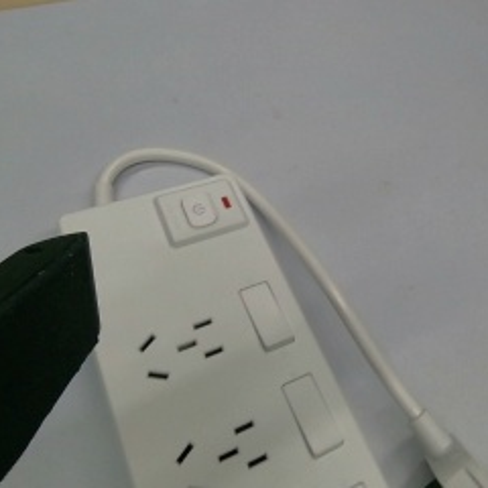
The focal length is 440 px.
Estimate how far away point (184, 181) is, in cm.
24.3
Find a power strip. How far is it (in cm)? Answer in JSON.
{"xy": [234, 417], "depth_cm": 16.7}
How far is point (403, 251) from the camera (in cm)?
24.6
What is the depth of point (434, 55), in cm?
33.7
